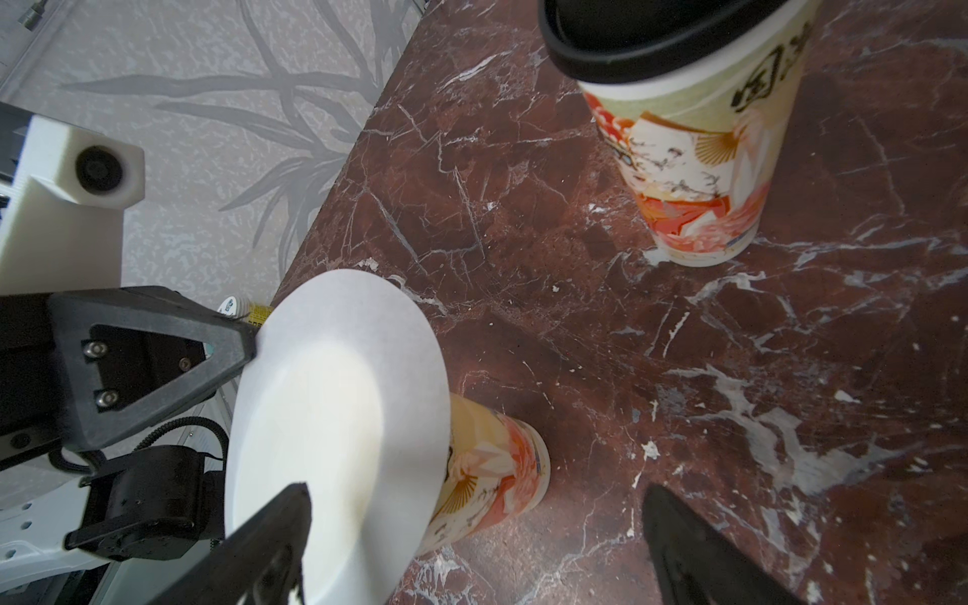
Find the depth of the cup at x=687, y=72.
Approximately 4.0 in.
Is the black lid at x=613, y=41 less than 2.2 in away from the gripper tips or not? Write 1 for yes and 0 for no.
0
lateral delta fingertips to the cup at x=687, y=72
2.5 in to the right or so.
